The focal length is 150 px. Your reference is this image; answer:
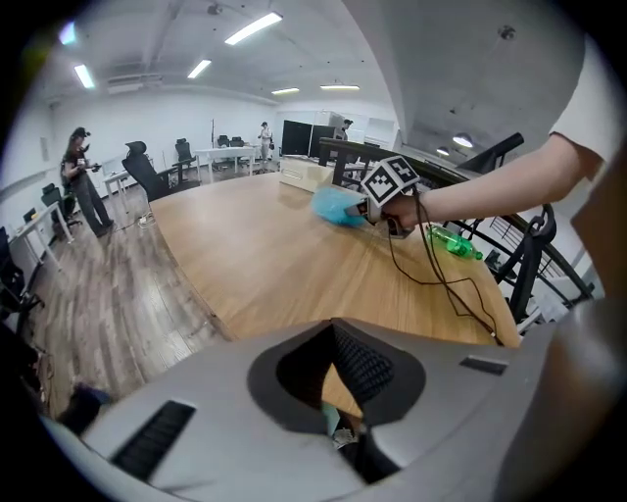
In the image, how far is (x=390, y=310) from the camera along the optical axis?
0.688 feet

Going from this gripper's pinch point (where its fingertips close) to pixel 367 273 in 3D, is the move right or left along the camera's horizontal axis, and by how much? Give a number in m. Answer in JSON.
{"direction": "right", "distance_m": 0.077}

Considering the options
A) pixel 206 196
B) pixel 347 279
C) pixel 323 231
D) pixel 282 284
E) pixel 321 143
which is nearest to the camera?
pixel 282 284

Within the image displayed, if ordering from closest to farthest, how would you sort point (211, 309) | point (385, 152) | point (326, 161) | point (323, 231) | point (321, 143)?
1. point (211, 309)
2. point (323, 231)
3. point (385, 152)
4. point (321, 143)
5. point (326, 161)

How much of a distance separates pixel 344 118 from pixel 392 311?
2427 mm

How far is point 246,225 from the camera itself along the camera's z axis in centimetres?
32.3

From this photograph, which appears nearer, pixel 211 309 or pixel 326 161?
pixel 211 309

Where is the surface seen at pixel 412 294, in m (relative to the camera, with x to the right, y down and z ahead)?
(0.166, 0.089, 0.242)

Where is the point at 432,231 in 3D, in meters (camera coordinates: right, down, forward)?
(0.374, -0.051, 0.437)

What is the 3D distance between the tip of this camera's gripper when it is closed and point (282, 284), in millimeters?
127

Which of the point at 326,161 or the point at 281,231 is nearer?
the point at 281,231

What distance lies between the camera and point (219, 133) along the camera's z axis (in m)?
3.442

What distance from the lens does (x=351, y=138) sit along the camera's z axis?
4033mm

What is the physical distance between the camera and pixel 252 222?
34.2 centimetres

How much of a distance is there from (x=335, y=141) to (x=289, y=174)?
45.5 centimetres

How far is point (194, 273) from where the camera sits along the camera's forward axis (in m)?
0.192

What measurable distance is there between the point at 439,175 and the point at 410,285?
0.755 meters

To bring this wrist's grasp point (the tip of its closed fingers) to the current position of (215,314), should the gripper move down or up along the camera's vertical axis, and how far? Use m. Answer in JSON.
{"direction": "down", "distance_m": 0.034}

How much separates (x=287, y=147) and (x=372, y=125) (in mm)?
3642

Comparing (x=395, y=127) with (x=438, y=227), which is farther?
(x=395, y=127)

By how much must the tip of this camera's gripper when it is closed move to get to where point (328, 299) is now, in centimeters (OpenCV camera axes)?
(0.1, 2.4, 10.0)

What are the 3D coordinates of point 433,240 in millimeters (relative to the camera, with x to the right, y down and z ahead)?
(381, -21, 441)

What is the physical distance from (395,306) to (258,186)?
632mm

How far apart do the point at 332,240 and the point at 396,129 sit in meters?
4.984

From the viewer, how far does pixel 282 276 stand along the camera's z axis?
0.753 ft

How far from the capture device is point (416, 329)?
0.606ft

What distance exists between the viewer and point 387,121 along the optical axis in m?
3.357
